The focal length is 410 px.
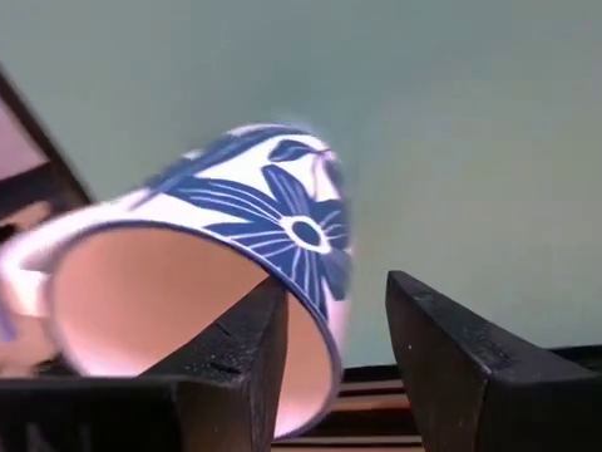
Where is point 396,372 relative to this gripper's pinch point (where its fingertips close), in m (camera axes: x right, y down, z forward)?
(0.053, 0.081, 0.168)

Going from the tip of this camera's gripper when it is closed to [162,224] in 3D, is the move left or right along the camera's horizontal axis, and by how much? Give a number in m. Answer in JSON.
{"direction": "left", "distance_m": 0.051}

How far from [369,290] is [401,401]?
10.2 centimetres

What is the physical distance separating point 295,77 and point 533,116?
103mm

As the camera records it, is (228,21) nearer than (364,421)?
Yes

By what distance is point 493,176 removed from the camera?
18.4 centimetres

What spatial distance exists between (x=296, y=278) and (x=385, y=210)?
0.107 metres

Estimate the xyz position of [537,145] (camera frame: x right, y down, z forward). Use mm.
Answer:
(101, -34, 171)

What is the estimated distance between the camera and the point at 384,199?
0.208 m

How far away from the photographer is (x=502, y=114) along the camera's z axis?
16.8 centimetres

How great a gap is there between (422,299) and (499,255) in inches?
5.49

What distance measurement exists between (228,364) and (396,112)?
0.150m

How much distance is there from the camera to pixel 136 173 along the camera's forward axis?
9.94 inches

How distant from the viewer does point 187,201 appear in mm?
124

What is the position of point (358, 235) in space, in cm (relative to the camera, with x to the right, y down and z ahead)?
(3.2, 0.5, 22.5)

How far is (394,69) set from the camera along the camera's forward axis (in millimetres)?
172

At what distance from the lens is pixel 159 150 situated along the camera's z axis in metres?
0.236

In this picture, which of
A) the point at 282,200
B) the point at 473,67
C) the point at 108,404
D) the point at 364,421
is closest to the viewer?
the point at 108,404

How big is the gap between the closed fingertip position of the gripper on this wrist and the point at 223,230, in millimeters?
39

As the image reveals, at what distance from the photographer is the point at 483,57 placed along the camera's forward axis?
159mm

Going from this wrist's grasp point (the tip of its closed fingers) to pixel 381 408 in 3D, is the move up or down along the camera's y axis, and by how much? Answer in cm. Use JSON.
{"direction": "down", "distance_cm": 11.7}

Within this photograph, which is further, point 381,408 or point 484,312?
point 381,408

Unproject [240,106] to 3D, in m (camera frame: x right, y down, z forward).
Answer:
(-0.030, -0.060, 0.204)

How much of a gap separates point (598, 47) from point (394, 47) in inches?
2.91

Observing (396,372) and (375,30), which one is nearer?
(375,30)

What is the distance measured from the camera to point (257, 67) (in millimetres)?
190

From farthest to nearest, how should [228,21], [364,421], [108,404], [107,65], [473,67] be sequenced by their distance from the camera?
[364,421] → [107,65] → [228,21] → [473,67] → [108,404]
